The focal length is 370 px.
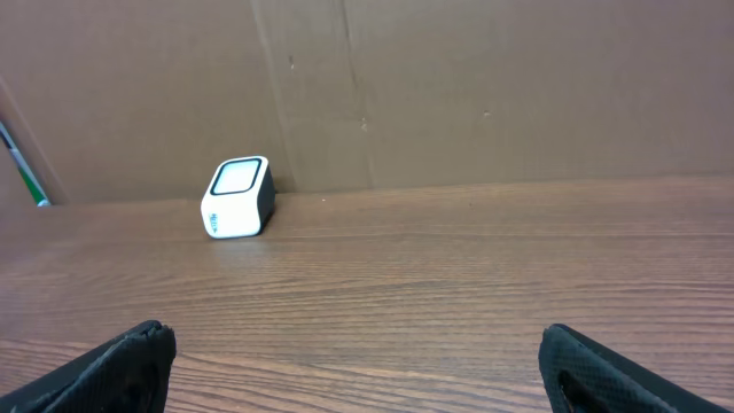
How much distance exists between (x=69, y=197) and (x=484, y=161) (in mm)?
960

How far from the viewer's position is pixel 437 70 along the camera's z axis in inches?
21.57

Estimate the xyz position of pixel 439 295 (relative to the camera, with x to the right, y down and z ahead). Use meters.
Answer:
(0.078, 0.093, 0.381)

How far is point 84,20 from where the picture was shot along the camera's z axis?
656 millimetres

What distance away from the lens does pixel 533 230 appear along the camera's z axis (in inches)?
18.26

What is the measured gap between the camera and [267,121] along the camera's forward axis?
2.143ft

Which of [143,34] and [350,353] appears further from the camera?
[143,34]

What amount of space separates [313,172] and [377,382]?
0.441 meters

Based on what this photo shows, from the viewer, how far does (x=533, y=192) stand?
0.553 m

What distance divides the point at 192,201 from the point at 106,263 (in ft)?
0.704

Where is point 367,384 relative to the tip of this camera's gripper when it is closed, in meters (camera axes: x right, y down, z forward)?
(0.003, 0.111, 0.205)

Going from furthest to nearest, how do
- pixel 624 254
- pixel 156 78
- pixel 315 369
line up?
pixel 156 78, pixel 624 254, pixel 315 369

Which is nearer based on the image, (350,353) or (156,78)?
(350,353)

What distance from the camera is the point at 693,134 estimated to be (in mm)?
506

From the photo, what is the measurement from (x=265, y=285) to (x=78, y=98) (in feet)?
2.065

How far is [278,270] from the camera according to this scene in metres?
0.469

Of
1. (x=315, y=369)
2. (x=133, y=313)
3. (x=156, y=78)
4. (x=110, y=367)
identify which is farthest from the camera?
(x=156, y=78)

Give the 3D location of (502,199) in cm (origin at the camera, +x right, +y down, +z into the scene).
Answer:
(20.6, -0.9, 55.0)

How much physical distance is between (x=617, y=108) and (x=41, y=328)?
789 millimetres

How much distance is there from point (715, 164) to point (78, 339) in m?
0.841

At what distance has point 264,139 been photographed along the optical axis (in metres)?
0.673

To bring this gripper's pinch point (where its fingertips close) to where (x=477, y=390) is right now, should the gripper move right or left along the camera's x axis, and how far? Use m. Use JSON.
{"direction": "right", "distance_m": 0.086}

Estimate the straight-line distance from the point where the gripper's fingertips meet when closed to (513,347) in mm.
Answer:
263

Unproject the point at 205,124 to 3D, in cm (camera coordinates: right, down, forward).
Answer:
(-29.4, -15.0, 69.1)

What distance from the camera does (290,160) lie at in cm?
67.9

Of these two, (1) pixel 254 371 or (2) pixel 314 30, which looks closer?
(1) pixel 254 371

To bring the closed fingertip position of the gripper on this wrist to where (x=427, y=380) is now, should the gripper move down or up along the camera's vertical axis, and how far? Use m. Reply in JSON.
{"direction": "down", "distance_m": 0.104}
